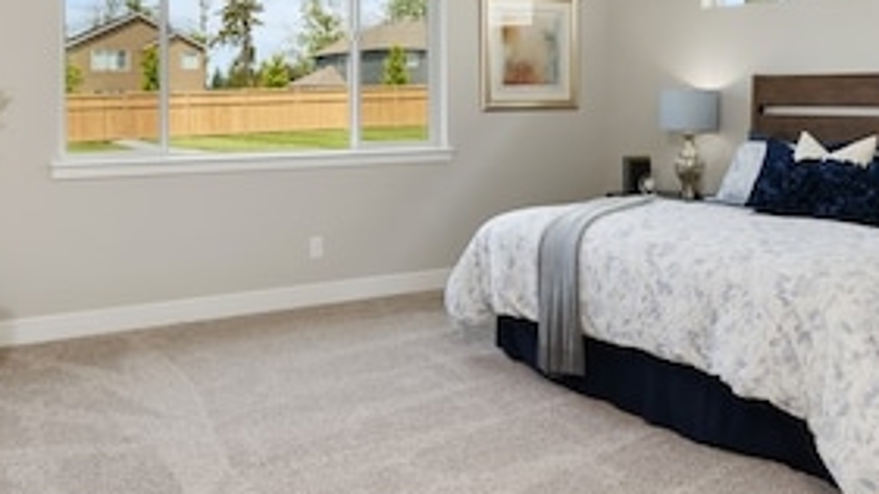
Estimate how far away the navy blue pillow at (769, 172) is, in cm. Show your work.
Endpoints: (786, 142), (762, 212)
Actual size ≈ 34.6 cm
Apparent size = √((786 − 762)² + (212 − 142)²) = 74 px
Focal length ≈ 970 px
Depth = focal length × actual size ÷ apparent size = 970 × 34.6 ÷ 74 = 453.5 cm
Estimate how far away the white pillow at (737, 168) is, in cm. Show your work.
Endpoints: (755, 139), (729, 204)
Actual size ≈ 35.7 cm
Apparent size = √((755 − 729)² + (204 − 139)²) = 70 px
Depth = focal length × actual size ÷ apparent size = 970 × 35.7 ÷ 70 = 494.7 cm
